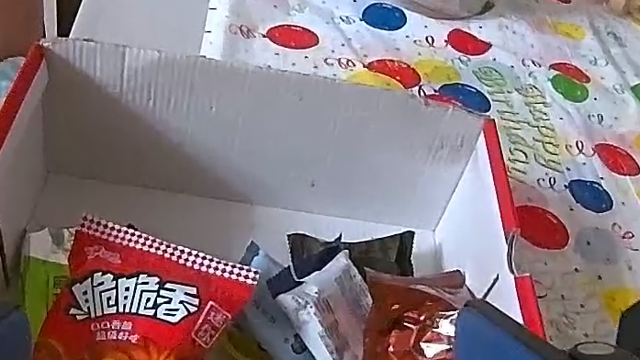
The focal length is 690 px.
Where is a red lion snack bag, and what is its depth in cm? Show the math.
Location: (136, 320)
Edges: (60, 294), (211, 345)
Span in pixels = sqrt((211 - 60)^2 + (345 - 294)^2) = 159 px
Real span: about 7.5 cm
Distance = focal length * real span / span in pixels = 690 * 7.5 / 159 = 32.5 cm
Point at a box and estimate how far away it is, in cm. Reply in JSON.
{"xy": [212, 155], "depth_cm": 42.3}
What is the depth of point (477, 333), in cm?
12.2
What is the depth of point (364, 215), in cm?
44.5
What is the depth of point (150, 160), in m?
0.43
